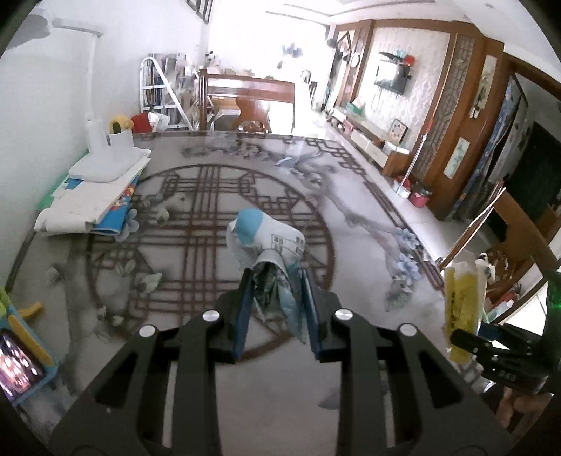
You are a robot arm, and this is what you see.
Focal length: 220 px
Input: I'm wondering how far pixel 214,292 is from pixel 392,173. (in centimetres)
Output: 272.3 centimetres.
Input: Give me the depth of the patterned table seen at 257,397. (in centimetres)
Output: 17.1 centimetres.
Input: Need to know the nearer one: the crumpled blue-and-white printed wrapper seen at 266,245 or pixel 214,292.
Output: The crumpled blue-and-white printed wrapper seen at 266,245.
